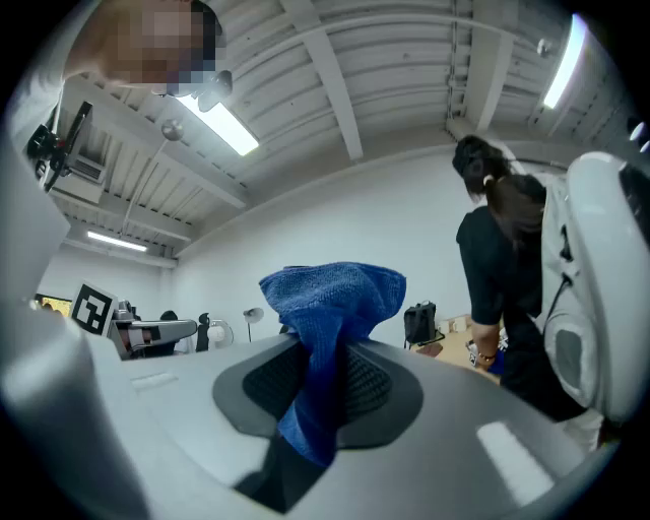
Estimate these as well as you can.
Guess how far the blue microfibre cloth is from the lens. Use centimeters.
9.4 cm
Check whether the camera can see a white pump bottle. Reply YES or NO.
NO
